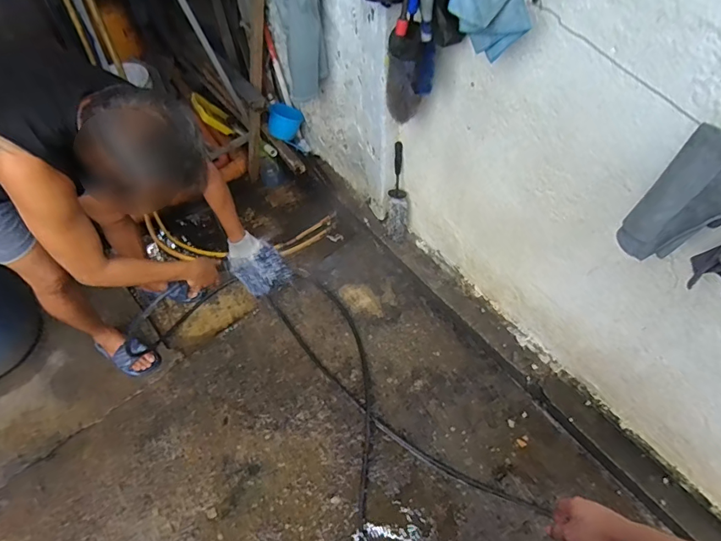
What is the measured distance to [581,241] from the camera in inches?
41.83

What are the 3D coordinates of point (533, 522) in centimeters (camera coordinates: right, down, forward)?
(47.2, 68.9, 119.8)

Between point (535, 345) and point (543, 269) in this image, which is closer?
point (543, 269)

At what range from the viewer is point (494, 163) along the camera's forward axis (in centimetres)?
114.1

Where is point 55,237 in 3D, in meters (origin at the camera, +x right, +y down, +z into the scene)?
(-0.592, -0.065, 0.853)

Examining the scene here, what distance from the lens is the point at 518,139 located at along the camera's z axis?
3.386 ft

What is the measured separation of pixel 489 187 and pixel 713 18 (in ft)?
2.006

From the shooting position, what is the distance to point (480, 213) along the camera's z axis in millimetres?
1300

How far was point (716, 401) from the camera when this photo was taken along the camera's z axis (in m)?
1.002

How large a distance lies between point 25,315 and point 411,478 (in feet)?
4.570

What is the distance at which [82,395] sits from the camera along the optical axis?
143.0 cm

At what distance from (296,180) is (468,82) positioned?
1013 millimetres

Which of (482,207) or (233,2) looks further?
(233,2)

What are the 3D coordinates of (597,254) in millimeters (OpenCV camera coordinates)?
(565, -37, 1046)

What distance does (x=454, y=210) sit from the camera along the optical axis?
1396mm

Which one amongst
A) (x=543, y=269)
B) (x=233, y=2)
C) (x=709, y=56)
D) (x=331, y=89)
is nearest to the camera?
(x=709, y=56)

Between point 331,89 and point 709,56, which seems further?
point 331,89

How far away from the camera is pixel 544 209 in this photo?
1.095 m

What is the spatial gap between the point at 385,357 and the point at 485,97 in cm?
86.4

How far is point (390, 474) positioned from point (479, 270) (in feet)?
2.276

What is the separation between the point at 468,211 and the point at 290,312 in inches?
27.98

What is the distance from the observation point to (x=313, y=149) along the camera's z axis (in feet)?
6.181

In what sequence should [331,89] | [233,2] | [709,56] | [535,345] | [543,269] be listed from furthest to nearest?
[233,2] → [331,89] → [535,345] → [543,269] → [709,56]
